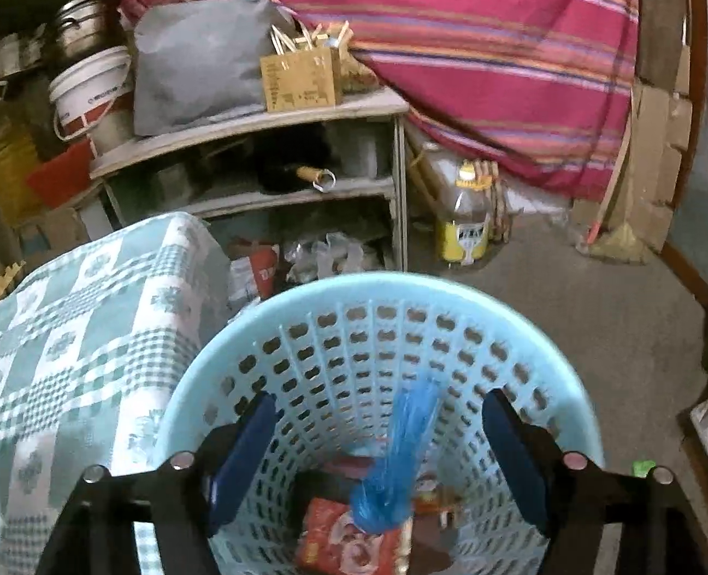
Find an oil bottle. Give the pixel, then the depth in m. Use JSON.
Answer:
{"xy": [464, 212], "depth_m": 0.943}

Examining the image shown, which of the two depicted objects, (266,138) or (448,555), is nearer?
(448,555)

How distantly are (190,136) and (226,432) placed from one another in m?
0.73

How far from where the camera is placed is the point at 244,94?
0.64 metres

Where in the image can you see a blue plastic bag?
(393, 468)

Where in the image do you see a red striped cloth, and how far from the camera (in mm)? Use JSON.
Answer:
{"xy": [485, 53], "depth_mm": 784}

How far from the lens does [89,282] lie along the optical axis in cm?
34.7

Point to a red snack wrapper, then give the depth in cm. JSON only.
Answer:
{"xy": [343, 550], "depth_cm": 22.0}

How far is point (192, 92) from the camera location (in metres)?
0.64

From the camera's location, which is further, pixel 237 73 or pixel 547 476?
pixel 237 73

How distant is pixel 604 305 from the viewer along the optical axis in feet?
2.88

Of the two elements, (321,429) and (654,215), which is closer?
(321,429)

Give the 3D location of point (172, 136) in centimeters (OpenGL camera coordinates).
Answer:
(-45.8, 37.8, -69.1)

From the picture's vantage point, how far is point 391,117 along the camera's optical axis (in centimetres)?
62.1

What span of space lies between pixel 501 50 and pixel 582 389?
1054 millimetres

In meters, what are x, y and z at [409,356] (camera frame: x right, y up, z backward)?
(0.048, -0.059, -0.283)

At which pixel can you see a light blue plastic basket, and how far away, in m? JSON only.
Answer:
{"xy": [376, 294], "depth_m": 0.254}

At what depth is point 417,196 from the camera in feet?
3.43

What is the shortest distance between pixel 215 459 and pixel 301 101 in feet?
2.29

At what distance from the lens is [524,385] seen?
0.669 feet

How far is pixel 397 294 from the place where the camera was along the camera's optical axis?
25.2cm

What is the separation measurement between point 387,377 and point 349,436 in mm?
102
